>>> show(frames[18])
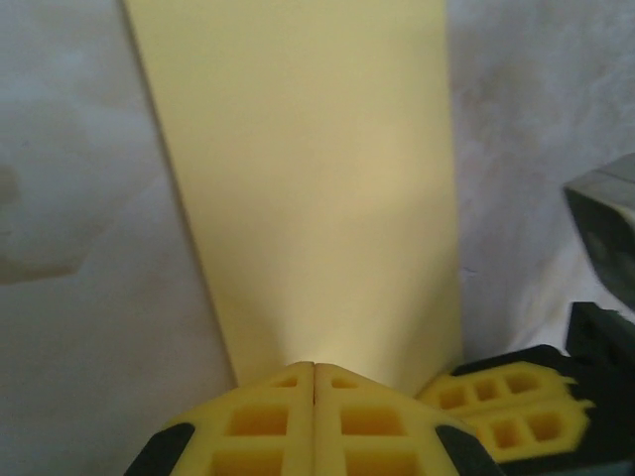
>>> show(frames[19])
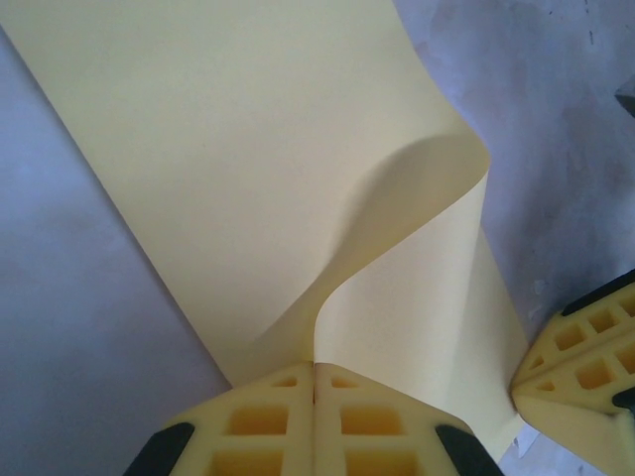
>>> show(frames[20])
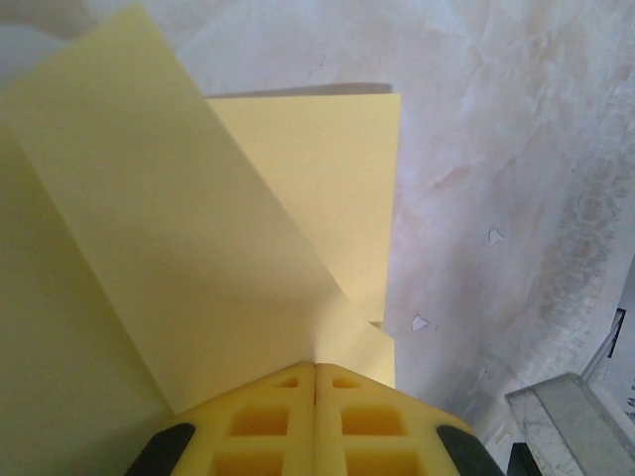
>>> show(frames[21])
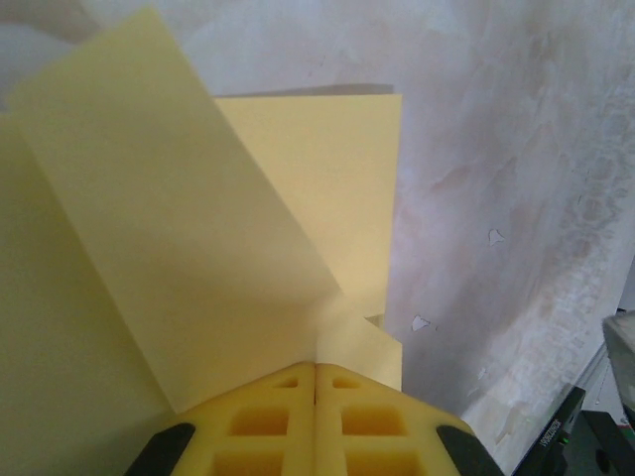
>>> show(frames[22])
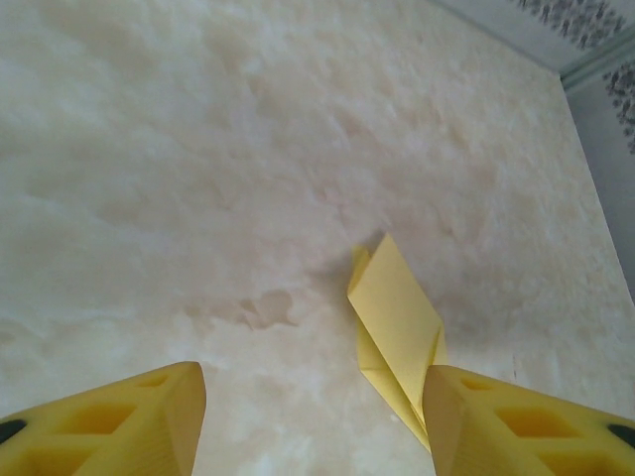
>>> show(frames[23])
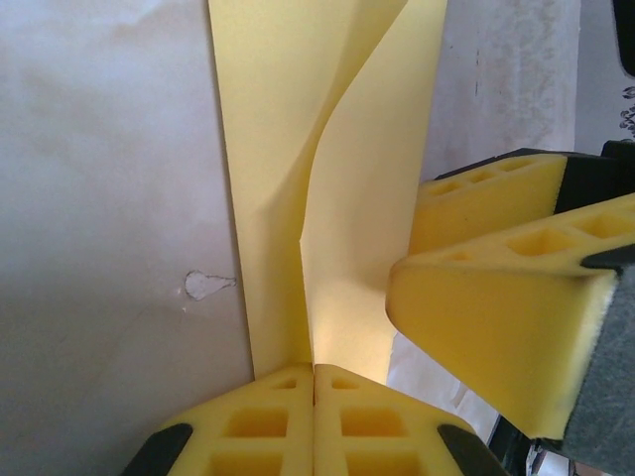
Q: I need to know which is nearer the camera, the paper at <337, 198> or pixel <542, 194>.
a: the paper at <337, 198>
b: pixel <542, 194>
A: a
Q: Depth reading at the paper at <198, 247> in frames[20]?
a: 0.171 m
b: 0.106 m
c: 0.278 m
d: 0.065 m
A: d
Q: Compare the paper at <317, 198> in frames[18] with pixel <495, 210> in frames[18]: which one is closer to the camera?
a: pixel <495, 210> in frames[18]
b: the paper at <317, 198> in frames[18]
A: b
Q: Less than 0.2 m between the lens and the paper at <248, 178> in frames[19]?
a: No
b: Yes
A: b
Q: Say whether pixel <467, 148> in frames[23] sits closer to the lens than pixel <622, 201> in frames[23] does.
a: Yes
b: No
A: b
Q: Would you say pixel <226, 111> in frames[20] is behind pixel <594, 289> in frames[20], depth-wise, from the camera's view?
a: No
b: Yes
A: a
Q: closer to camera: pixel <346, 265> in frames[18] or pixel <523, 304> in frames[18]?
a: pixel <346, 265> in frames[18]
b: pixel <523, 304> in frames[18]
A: a
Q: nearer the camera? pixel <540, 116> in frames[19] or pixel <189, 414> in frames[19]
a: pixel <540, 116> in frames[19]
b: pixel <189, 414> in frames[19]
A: b
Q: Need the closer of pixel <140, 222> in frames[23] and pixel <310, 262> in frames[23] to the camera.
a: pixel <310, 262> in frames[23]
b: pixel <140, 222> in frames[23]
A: b
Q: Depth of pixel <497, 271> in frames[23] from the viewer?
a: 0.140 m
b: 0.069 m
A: b
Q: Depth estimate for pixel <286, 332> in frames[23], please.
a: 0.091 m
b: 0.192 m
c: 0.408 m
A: a
